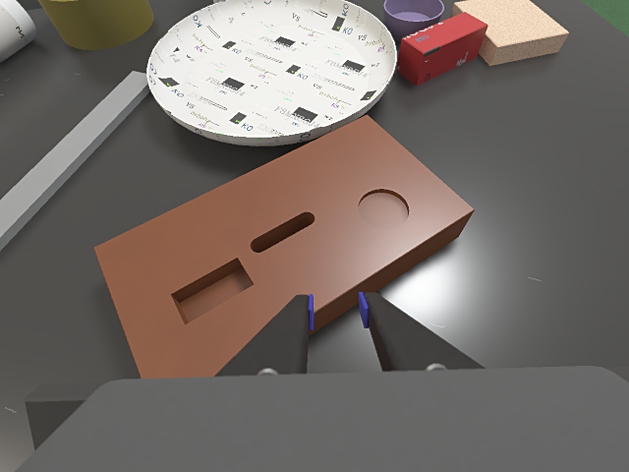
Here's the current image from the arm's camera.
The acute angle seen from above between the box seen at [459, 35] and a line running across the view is 33 degrees.
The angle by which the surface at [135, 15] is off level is 90 degrees.
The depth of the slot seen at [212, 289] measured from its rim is 0.013m.
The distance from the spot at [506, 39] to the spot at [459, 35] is 0.054m.
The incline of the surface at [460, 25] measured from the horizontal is 0 degrees.
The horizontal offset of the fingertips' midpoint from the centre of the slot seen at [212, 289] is 0.071m.
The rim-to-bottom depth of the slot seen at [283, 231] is 0.017m.
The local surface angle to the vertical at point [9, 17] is 18 degrees.
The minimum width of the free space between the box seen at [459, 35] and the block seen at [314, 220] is 0.093m.
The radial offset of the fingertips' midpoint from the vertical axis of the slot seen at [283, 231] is 0.069m.
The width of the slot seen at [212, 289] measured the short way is 0.020m.
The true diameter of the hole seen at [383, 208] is 0.031m.
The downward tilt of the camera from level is 58 degrees.
